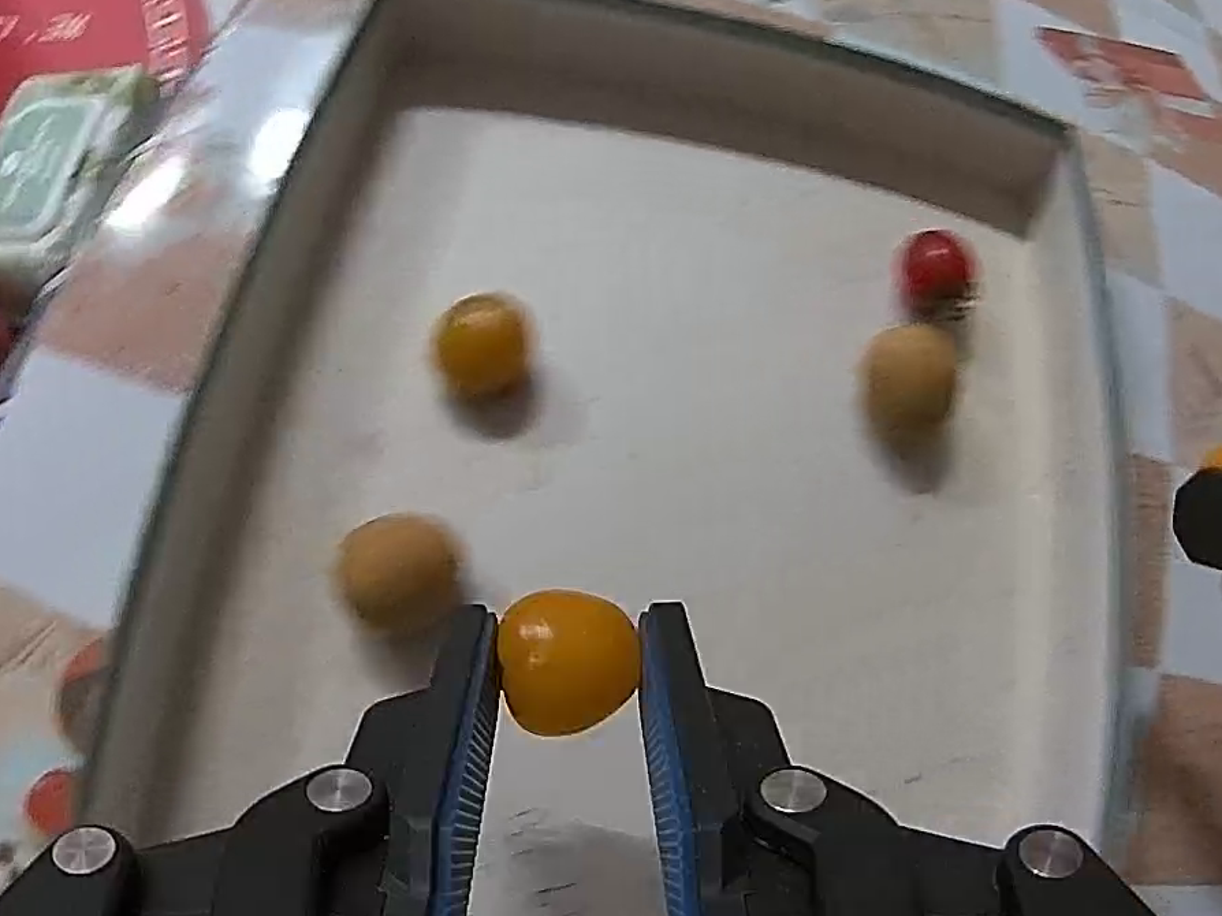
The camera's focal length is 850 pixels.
> When pixel columns are numbered from the right, which object has the smaller column index, the yellow-orange fruit seen at (569, 662) or the red cherry tomato seen at (934, 268)?
The red cherry tomato
> Suppose a depth sensor read the yellow fruit seen at (483, 343) as exactly as far away as the yellow-orange fruit seen at (569, 662), and the reading for the yellow-orange fruit seen at (569, 662) was accurate. Was the reading for the yellow fruit seen at (483, 343) too low or too high?
Too low
> A hand sweeping in sideways from the left side of the frame would come level with which one first, the yellow-orange fruit seen at (569, 662) or the red cherry tomato seen at (934, 268)?
The yellow-orange fruit
> Would the yellow-orange fruit seen at (569, 662) have a bigger row number than the red cherry tomato seen at (934, 268) in an image array where row 0 is the top?
Yes
